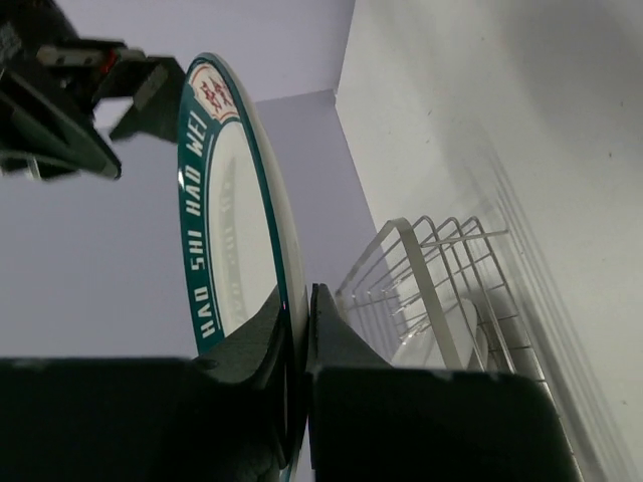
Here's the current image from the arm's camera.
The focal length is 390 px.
Can you tell me which is farther away, the spot at pixel (473, 95) or the spot at pixel (202, 111)? Answer: the spot at pixel (473, 95)
what is distance of the spot at pixel (598, 466) to the camera Answer: 33.0 cm
From where the camera stands, is the spot at pixel (29, 32) or the spot at pixel (253, 264) closer? Answer: the spot at pixel (253, 264)
